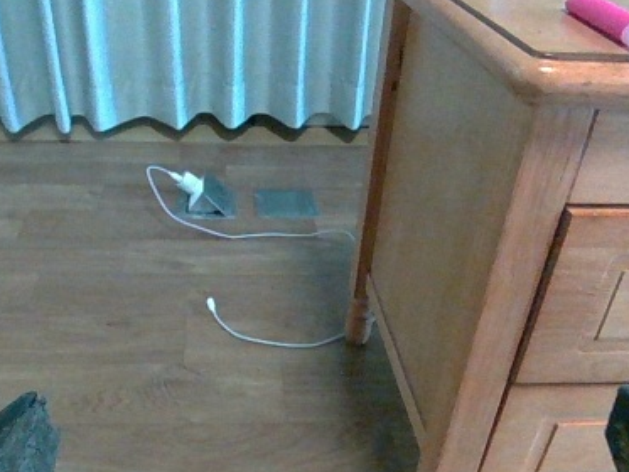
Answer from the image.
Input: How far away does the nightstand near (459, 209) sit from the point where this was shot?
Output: 0.522 m.
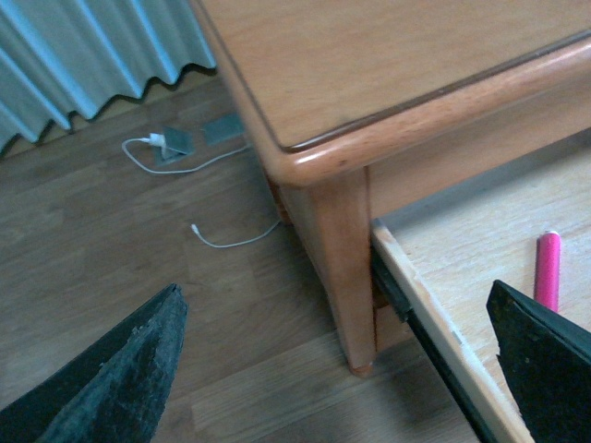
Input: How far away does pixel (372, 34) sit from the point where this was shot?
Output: 0.243 m.
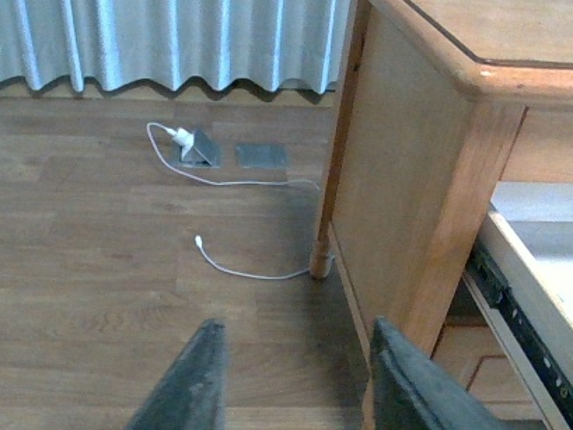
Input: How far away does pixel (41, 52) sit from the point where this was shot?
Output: 1.415 m.
